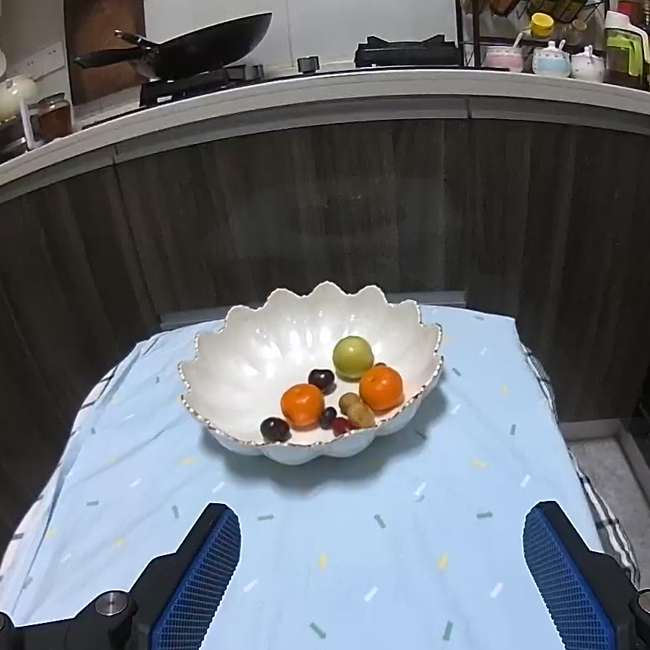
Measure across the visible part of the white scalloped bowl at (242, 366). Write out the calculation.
Physical size ≈ 27.2 cm
Opposite edges: (184, 391), (439, 354)
Size in the image = √((439 − 184)² + (391 − 354)²) = 258 px
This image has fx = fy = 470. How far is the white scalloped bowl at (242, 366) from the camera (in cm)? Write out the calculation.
Distance from the camera = focal length × physical size ÷ size in the image = 470 × 27.2 ÷ 258 = 49.6 cm
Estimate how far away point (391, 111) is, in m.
0.613
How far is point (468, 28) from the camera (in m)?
0.920
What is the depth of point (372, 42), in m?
0.723
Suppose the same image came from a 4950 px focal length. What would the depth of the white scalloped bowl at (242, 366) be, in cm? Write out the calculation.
Distance from the camera = focal length × physical size ÷ size in the image = 4950 × 27.2 ÷ 258 = 521.9 cm
